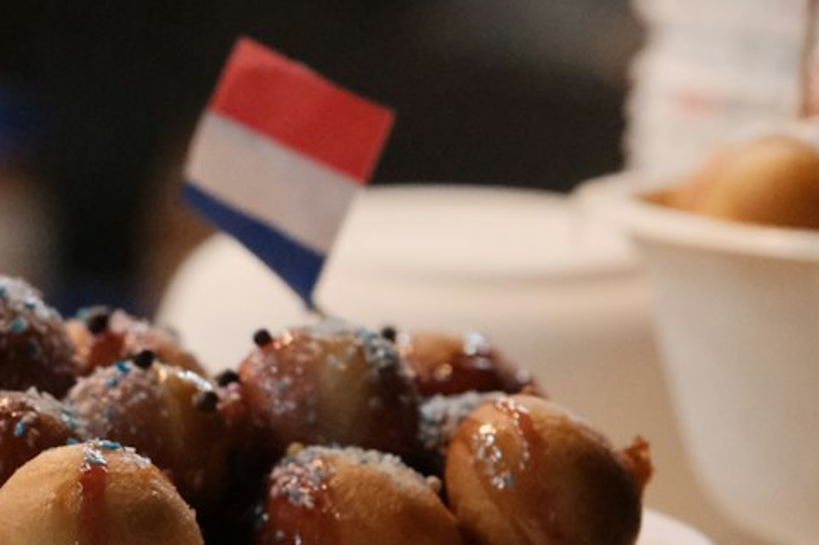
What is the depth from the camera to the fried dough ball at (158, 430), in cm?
83.8
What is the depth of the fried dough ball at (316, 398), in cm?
85.1
